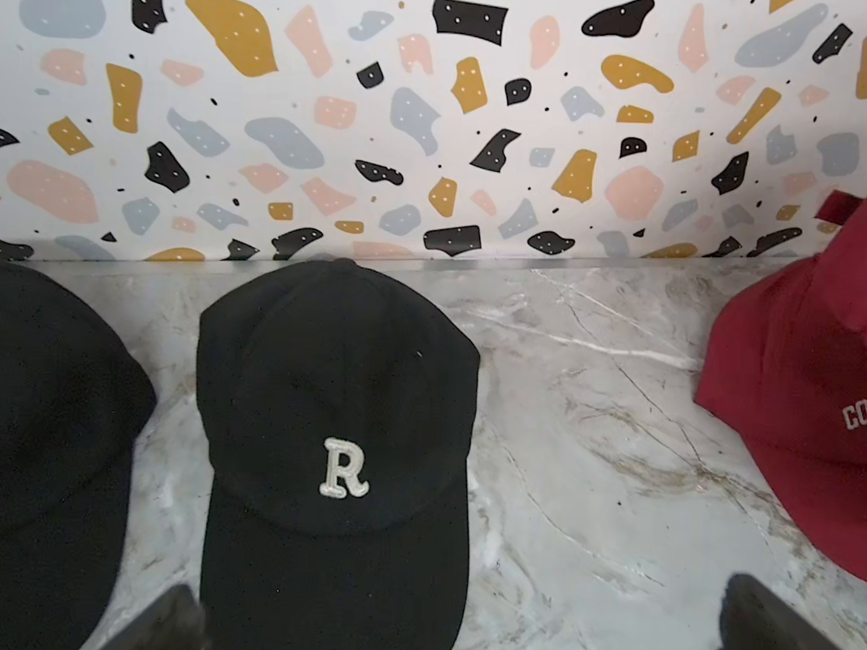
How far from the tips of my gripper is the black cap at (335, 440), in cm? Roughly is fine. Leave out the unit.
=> 22
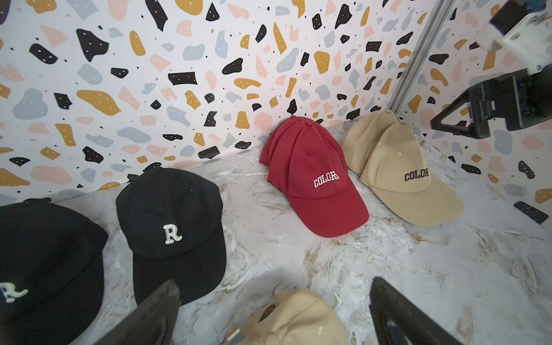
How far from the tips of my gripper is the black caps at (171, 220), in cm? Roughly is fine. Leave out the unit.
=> 29
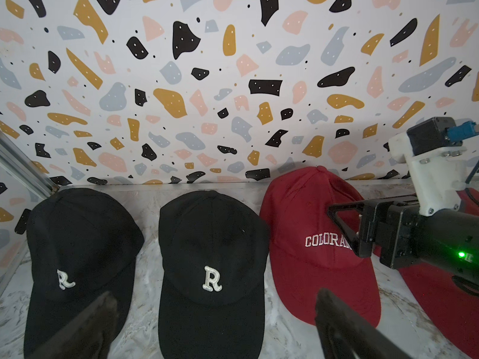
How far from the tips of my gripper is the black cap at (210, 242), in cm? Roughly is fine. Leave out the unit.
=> 19
